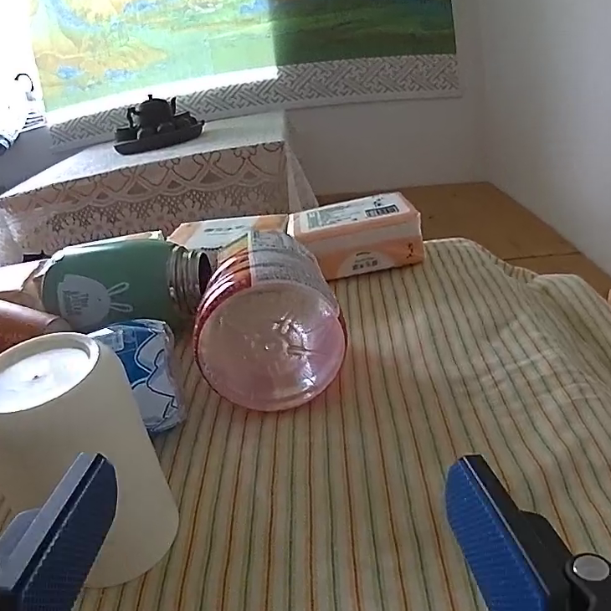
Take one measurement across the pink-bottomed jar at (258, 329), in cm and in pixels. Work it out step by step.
Actual size: about 8.1 cm
Opposite edges: (196, 362), (330, 291)
Apparent size = sqrt((330 - 196)^2 + (362 - 291)^2) = 152 px
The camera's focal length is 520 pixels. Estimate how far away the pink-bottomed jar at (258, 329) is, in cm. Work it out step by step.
Depth = focal length * actual size / apparent size = 520 * 8.1 / 152 = 27.7 cm
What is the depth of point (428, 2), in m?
1.464
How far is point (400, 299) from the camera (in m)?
0.390
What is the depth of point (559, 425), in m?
0.239
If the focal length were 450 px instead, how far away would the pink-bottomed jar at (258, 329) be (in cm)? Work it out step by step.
Depth = focal length * actual size / apparent size = 450 * 8.1 / 152 = 24.0 cm
